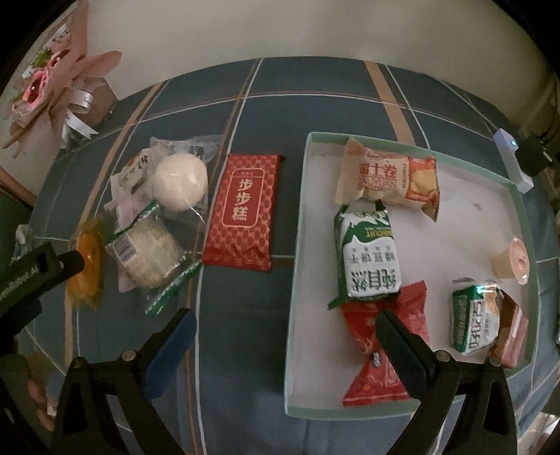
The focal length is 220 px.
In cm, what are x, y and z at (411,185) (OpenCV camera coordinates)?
(10.3, -4.8, 14.7)

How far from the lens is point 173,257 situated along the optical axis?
0.155 metres

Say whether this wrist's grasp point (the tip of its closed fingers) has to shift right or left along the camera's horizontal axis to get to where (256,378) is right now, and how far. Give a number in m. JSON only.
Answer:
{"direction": "left", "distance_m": 0.023}

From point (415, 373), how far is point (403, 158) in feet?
0.509

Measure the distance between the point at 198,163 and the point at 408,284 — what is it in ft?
0.711

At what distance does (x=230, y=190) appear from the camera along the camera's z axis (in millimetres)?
190

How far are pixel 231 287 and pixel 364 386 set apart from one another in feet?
0.417

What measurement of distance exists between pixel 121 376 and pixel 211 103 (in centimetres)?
32.7

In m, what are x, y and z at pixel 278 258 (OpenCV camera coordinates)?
(-0.004, 0.011, 0.176)

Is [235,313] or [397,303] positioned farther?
[235,313]

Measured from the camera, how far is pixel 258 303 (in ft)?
0.548

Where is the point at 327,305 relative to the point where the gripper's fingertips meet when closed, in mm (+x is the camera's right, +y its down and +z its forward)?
(33, 10, 31)

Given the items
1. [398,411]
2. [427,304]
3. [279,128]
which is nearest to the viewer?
[398,411]

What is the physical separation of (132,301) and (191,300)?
75 mm

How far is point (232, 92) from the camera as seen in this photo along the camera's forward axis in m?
0.255

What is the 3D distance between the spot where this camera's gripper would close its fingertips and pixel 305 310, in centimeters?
3.7

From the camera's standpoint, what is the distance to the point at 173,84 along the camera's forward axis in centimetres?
29.7

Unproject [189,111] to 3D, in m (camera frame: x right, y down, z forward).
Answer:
(-0.139, -0.198, 0.252)

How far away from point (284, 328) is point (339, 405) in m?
0.082

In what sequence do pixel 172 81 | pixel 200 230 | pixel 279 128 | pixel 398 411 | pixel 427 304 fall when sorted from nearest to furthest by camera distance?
pixel 398 411, pixel 427 304, pixel 200 230, pixel 279 128, pixel 172 81

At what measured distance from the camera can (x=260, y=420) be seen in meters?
0.136

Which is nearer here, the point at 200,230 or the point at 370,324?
the point at 370,324

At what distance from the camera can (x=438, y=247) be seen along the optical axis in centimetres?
16.4

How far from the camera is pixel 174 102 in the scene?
0.881 feet

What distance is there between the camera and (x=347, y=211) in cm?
16.7

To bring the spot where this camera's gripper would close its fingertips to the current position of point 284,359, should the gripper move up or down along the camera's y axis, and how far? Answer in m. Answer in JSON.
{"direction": "down", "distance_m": 0.053}

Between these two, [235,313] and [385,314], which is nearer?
[385,314]
